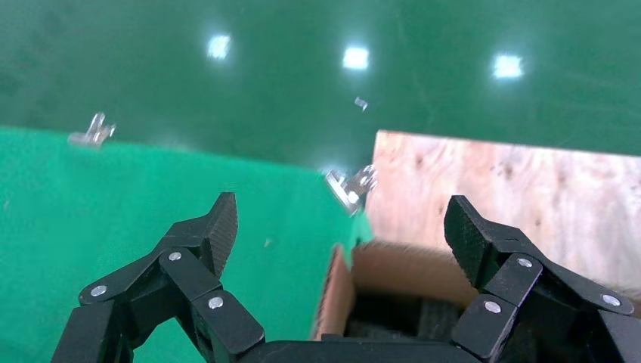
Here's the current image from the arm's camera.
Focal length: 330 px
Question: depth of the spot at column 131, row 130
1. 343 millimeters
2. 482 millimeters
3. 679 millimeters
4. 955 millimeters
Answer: 3.

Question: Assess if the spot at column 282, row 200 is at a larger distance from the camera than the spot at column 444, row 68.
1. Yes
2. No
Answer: 2.

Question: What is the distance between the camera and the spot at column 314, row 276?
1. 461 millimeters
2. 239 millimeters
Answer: 1.

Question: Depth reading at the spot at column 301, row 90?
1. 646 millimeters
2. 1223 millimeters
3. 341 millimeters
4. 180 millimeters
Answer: 1.

